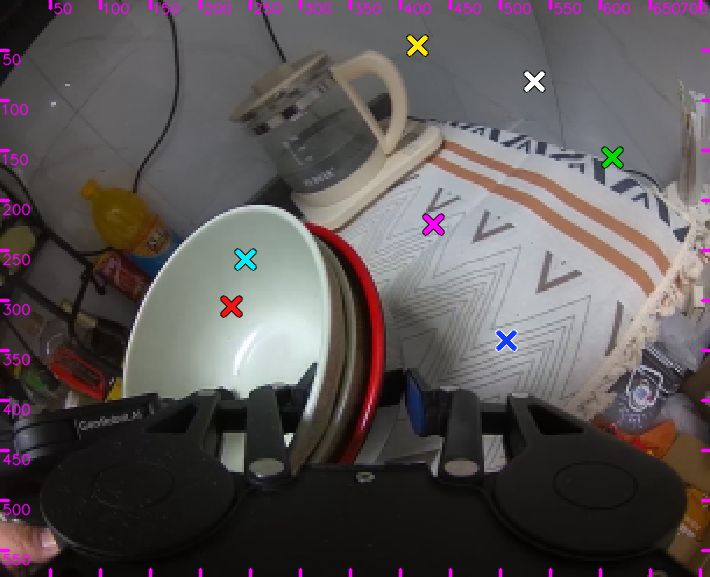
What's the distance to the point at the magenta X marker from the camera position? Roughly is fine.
About 34 cm.
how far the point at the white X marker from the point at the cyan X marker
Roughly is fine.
About 89 cm.
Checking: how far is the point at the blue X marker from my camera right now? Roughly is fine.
About 24 cm.
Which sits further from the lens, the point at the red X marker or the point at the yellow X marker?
The point at the yellow X marker.
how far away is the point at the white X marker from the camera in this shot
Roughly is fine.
About 66 cm.
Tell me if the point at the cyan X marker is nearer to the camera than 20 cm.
Yes.
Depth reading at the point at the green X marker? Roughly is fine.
About 70 cm.
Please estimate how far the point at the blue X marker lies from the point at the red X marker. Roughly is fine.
About 20 cm.
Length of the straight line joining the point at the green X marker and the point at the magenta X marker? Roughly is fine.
About 81 cm.
